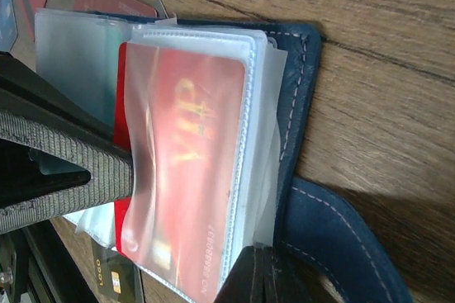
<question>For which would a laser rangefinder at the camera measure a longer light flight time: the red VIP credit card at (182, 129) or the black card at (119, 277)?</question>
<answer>the black card</answer>
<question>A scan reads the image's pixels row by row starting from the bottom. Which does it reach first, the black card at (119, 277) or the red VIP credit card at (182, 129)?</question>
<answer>the black card</answer>
